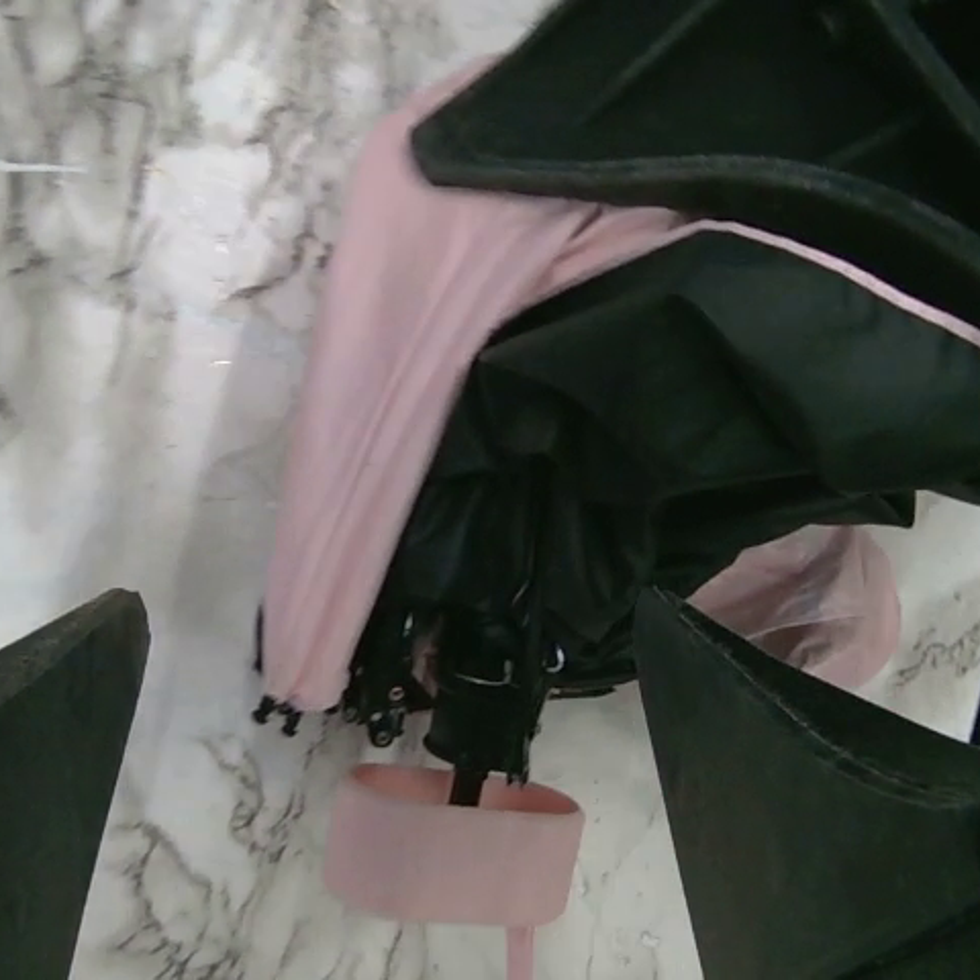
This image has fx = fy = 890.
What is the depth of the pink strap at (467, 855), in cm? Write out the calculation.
Real span ≈ 5.3 cm
Edge pixels: (339, 797), (566, 900)
Span in pixels = √((566 − 339)² + (900 − 797)²) = 249 px
Depth = focal length × real span / span in pixels = 890 × 5.3 / 249 = 18.9 cm
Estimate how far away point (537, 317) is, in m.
0.156
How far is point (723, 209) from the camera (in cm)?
15.0
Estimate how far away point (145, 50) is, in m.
0.215
